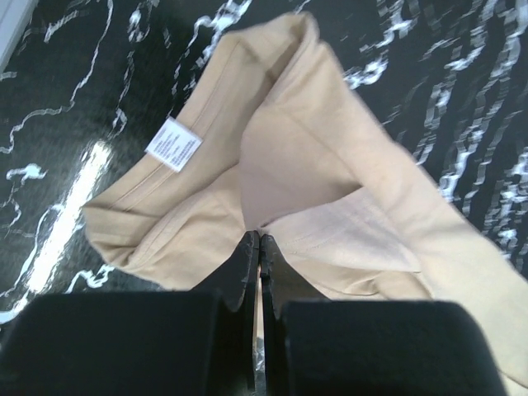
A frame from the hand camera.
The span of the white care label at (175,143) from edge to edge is 1.2 in.
